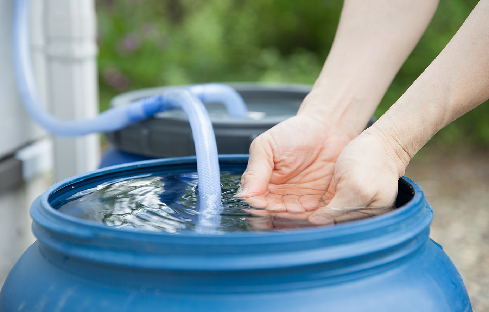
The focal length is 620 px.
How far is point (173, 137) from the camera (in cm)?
106.6
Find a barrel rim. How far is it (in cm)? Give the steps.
Position in the image: (229, 246)
Endpoints: (33, 231), (426, 237)
Size in pixels = √((426 − 33)² + (237 − 231)²) = 393 px
Physical size ≈ 39.7 cm
Distance = focal length × physical size / size in pixels = 620 × 39.7 / 393 = 62.6 cm
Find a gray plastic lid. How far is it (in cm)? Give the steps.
Position in the image: (226, 127)
Endpoints: (108, 139), (370, 121)
Size in pixels = √((370 − 108)² + (139 − 121)²) = 263 px
Physical size ≈ 46.5 cm
Distance = focal length × physical size / size in pixels = 620 × 46.5 / 263 = 109.6 cm
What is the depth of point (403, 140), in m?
0.806
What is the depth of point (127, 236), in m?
0.619
